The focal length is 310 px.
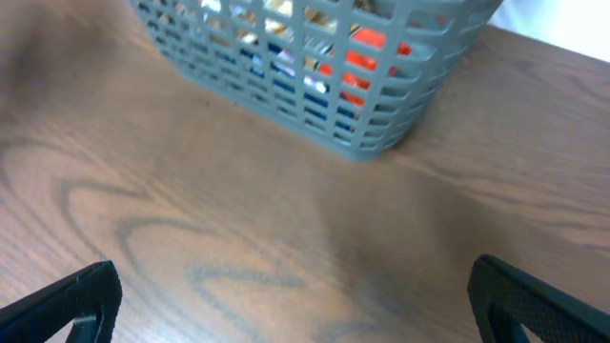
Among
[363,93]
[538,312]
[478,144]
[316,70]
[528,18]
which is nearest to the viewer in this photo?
[538,312]

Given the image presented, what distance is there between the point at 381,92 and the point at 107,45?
446mm

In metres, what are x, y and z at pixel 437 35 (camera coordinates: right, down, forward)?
(0.084, -0.083, 0.190)

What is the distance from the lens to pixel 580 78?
0.470 meters

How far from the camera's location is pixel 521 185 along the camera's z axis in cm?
37.4

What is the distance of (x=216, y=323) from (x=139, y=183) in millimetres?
183

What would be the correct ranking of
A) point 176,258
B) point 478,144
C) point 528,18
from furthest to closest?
point 528,18
point 478,144
point 176,258

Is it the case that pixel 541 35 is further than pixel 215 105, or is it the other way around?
pixel 541 35

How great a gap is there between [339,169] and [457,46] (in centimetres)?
19.7

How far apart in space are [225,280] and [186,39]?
25.7 cm

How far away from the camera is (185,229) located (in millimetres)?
334

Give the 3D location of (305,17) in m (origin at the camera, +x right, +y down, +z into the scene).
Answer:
(0.002, -0.111, 0.224)

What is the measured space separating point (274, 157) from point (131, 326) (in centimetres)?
22.6

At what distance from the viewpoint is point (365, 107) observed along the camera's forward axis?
271 millimetres

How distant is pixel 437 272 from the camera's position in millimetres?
319

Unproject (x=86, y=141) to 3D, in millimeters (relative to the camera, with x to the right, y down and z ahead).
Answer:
(-272, -36, 386)

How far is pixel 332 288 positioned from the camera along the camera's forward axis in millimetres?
309

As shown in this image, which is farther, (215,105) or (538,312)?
(215,105)

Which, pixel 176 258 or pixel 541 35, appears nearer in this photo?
pixel 176 258

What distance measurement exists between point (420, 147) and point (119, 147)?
0.380 meters

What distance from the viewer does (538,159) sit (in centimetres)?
39.3

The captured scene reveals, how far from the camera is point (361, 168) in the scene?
1.241 feet

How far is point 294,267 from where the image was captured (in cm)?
31.8
